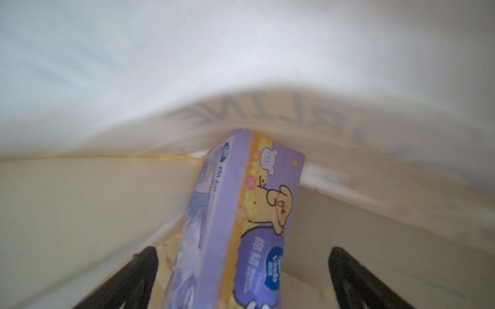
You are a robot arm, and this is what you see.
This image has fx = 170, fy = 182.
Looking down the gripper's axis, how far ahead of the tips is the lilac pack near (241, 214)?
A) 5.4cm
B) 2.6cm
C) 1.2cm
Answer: C
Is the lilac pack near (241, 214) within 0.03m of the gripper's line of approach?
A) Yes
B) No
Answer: A
